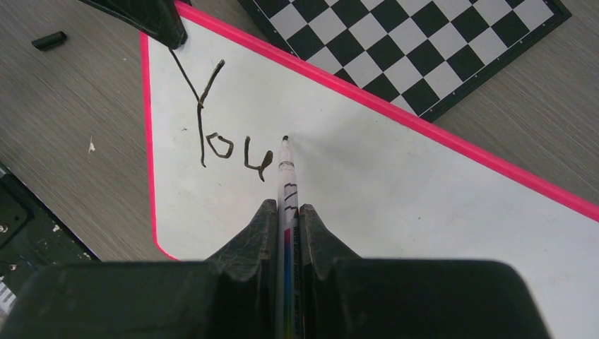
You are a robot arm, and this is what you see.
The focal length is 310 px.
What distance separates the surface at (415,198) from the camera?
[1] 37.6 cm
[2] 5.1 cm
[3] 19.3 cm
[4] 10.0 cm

[3]

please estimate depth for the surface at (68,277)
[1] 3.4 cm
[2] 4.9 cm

[1]

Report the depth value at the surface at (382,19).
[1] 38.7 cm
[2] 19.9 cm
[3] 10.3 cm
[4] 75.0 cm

[1]

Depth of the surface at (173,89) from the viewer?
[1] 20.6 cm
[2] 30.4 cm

[1]

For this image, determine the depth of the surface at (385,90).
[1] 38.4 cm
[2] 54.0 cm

[1]

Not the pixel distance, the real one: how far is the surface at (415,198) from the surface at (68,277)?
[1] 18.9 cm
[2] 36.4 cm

[1]

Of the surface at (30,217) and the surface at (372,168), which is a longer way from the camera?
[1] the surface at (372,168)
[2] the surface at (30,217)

[2]

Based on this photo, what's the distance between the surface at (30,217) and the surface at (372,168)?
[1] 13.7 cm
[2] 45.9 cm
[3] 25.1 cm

[2]

